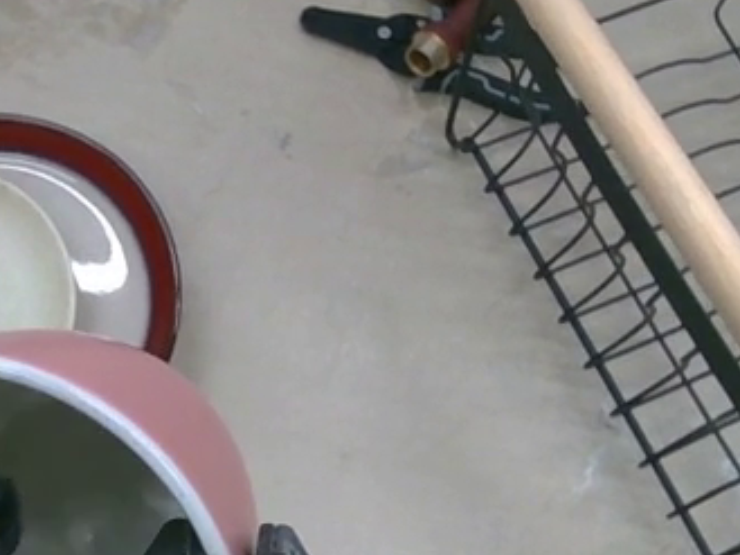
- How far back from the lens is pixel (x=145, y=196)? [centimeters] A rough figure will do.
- 48 cm.
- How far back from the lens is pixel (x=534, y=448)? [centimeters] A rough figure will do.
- 50 cm.
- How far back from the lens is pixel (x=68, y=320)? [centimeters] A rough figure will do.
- 44 cm.
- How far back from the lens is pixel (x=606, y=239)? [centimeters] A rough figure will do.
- 55 cm.
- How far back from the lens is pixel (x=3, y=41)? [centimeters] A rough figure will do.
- 55 cm.
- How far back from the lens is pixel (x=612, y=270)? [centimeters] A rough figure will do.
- 54 cm.
